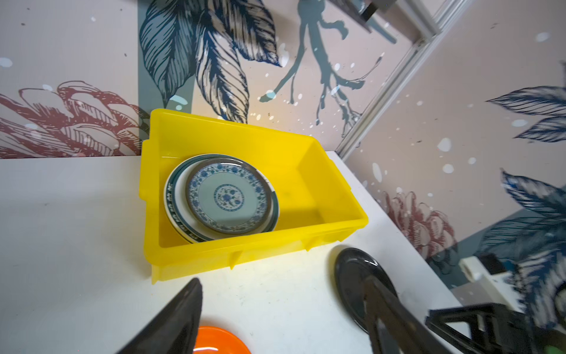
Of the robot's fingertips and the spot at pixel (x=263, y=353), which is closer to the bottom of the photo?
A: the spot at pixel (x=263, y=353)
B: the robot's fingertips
A: the spot at pixel (x=263, y=353)
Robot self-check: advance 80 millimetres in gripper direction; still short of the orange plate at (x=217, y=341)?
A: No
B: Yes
A: No
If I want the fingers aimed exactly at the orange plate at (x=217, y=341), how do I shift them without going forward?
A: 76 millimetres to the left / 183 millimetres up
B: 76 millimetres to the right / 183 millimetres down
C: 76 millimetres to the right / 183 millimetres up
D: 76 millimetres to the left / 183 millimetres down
D: 76 millimetres to the left / 183 millimetres down
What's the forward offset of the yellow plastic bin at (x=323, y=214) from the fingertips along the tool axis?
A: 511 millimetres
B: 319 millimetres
B: 319 millimetres
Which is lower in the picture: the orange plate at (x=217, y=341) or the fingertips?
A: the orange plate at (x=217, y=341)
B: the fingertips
A: the orange plate at (x=217, y=341)
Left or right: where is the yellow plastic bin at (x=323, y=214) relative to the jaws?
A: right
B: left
A: right
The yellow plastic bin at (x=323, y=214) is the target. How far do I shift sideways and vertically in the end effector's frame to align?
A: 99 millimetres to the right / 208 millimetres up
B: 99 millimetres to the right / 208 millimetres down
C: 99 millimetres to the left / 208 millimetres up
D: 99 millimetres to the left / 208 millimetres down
B: 99 millimetres to the right / 208 millimetres down
